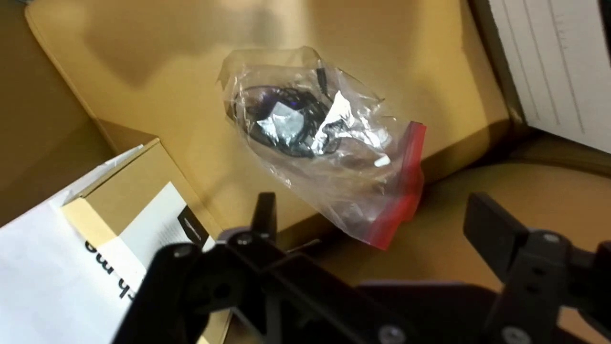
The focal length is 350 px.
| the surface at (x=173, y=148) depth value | 49.0 centimeters |
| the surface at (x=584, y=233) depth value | 35.5 centimeters |
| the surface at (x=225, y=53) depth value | 47.5 centimeters |
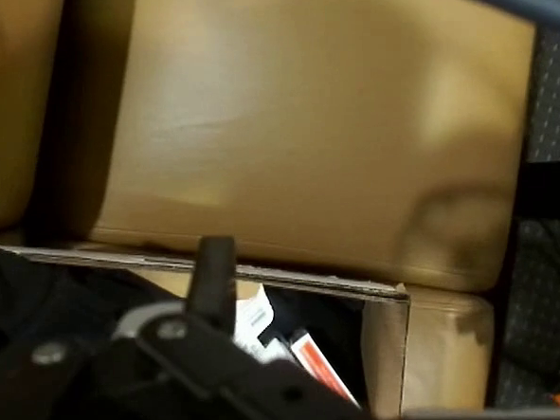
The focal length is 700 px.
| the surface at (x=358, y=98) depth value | 74.9 centimeters |
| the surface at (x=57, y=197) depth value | 75.0 centimeters |
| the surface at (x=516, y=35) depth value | 80.4 centimeters |
